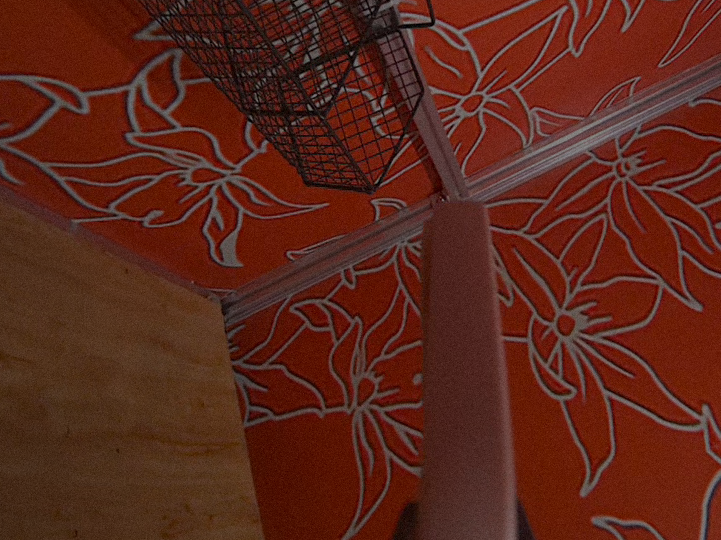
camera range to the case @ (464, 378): 7.7 centimetres
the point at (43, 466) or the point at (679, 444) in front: the point at (43, 466)
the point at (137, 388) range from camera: 64.1 centimetres
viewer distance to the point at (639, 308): 73.0 centimetres
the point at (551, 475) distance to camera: 71.8 centimetres
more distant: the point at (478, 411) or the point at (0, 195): the point at (0, 195)
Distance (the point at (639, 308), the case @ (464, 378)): 75.2 centimetres
